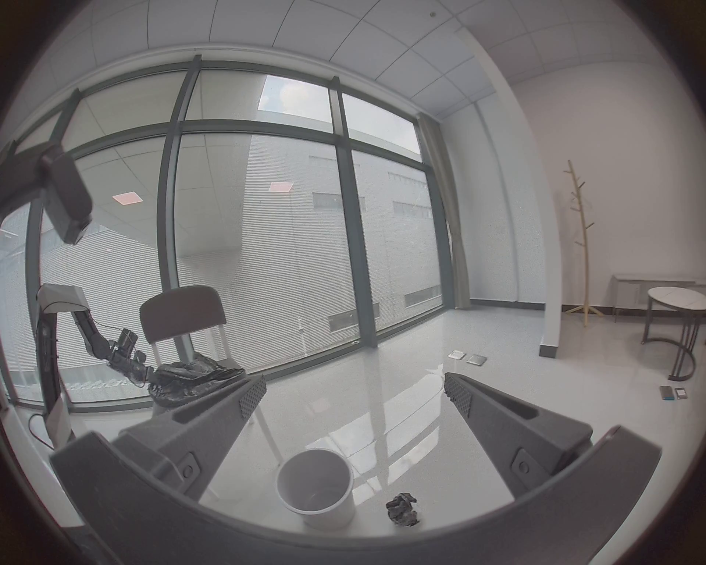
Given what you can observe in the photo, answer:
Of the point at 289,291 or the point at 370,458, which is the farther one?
the point at 289,291

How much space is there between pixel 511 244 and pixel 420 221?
122.5cm

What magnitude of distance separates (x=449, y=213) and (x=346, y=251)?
1.621 metres

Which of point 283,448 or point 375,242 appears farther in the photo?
point 375,242

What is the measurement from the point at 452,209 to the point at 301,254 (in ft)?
6.830

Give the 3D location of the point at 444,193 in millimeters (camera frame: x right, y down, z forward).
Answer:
(1248, -1221, 2275)

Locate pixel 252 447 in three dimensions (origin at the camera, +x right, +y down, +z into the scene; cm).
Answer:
(-48.7, 79.8, 68.5)

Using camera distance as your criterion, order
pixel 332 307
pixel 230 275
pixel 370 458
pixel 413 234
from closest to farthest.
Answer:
pixel 370 458 < pixel 230 275 < pixel 332 307 < pixel 413 234

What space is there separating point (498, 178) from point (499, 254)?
3.240ft

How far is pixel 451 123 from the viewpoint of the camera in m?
2.085

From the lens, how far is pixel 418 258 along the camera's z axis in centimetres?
233.3

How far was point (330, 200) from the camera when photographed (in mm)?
1682

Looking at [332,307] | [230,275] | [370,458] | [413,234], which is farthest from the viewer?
[413,234]

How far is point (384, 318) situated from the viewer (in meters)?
2.028

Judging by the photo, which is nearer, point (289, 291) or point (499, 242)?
point (289, 291)

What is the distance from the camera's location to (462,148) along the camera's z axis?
82.75 inches

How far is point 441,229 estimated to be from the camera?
246.7 centimetres

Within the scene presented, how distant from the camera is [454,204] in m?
2.299

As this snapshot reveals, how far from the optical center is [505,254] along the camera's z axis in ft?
6.675

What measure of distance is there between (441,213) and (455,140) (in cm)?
115.7

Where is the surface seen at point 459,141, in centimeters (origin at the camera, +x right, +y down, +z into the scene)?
(152.2, -202.0, 209.1)

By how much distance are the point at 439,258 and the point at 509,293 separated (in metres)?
1.088

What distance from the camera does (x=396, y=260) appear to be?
2123 mm
